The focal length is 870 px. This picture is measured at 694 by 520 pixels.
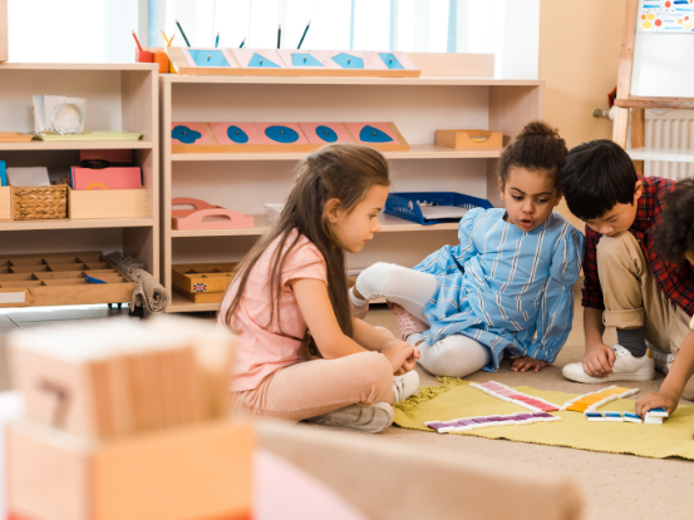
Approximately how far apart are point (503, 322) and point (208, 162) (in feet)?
4.21

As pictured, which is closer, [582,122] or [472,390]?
[472,390]

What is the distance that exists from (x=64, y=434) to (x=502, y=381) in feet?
5.68

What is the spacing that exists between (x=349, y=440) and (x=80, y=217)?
2.15 meters

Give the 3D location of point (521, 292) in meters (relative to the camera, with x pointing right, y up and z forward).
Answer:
(0.42, -0.08, 2.08)

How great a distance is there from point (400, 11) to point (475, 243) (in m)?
1.31

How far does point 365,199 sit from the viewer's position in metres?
1.63

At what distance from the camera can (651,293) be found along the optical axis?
206cm

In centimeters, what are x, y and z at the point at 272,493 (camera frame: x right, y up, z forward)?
(-4, -14, 52)

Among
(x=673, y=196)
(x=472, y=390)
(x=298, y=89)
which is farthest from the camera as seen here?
(x=298, y=89)

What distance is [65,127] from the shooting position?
8.39 ft

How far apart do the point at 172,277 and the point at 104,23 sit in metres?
0.86

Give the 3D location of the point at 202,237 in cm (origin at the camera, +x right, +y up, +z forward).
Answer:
(-49, 8, 295)

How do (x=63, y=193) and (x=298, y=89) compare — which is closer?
(x=63, y=193)

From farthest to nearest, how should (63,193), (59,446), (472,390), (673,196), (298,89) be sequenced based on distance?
(298,89) → (63,193) → (472,390) → (673,196) → (59,446)

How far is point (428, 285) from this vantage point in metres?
2.18

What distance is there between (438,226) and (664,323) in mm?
920

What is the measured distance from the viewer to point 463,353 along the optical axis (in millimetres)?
2017

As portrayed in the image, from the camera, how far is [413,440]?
1620 millimetres

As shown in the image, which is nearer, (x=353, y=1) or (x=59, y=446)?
(x=59, y=446)

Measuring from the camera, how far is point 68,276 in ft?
8.52

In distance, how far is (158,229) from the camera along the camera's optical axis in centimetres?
258

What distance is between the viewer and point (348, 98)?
3.07 metres
